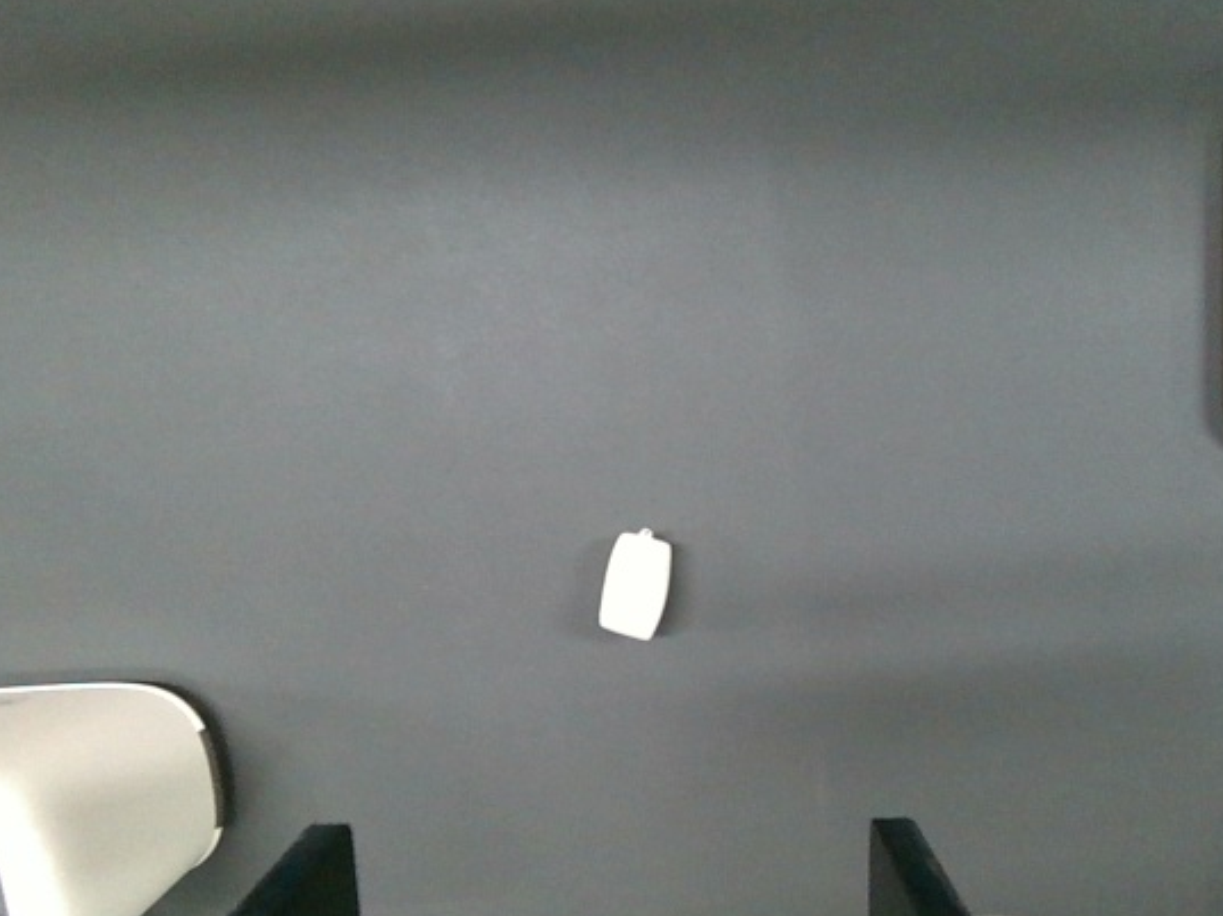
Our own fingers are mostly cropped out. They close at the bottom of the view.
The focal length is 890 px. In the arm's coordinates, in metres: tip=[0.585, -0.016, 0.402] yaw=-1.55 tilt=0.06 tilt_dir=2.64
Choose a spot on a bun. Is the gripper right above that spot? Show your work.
Bun: at (638, 586)
Spot straight below the gripper: (674, 556)
Offset right in the picture ≈ -0.022 m
Offset up in the picture ≈ -0.018 m
Picture right, in the arm's axes = (cos(yaw), sin(yaw)) = (cos(-1.55), sin(-1.55)) = (0.021, -1.000)
Picture up, in the arm's axes = (-sin(yaw), cos(yaw)) = (1.000, 0.021)
Move = offset right × picture right + offset up × picture up = -0.022 × (0.021, -1.000) + (-0.018) × (1.000, 0.021) = (-0.018, 0.022) m
New position = tip + move = (0.585, -0.016) + (-0.018, 0.022) = (0.567, 0.006) m
Length of the move = √((-0.018)² + 0.022²) = 0.028 m
Lined up (within 0.02 m)? 0.028 ≥ 0.02, so no
